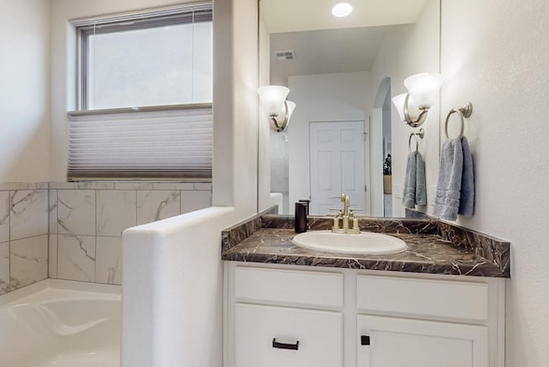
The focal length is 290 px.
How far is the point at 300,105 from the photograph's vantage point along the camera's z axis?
74.5 inches

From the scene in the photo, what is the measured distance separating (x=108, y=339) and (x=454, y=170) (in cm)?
225

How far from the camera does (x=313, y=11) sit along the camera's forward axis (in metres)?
1.79

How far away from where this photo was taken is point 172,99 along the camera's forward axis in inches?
79.1

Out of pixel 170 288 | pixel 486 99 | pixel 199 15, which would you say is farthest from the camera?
pixel 199 15

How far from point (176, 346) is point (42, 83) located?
2.08 m

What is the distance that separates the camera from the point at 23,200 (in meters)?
1.92

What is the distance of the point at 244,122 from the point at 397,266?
1017 mm

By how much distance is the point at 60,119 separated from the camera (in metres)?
2.10

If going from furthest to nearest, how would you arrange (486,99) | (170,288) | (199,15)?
1. (199,15)
2. (486,99)
3. (170,288)

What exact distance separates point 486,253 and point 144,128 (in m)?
2.05

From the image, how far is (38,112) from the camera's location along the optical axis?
6.61 feet

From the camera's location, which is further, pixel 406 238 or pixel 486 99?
pixel 406 238

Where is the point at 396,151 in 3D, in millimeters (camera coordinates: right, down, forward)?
(757, -197, 1774)

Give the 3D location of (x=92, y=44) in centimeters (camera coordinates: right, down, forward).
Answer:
(-135, -104, 217)

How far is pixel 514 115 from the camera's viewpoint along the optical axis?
96 cm

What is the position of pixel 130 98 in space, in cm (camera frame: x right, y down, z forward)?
(-104, -61, 210)

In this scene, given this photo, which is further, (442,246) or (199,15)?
(199,15)

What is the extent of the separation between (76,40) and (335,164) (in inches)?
82.2

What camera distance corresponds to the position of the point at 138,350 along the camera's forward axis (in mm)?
900

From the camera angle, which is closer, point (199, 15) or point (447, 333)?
point (447, 333)

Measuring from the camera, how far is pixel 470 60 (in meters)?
1.26

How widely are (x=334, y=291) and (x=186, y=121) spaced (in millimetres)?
1421
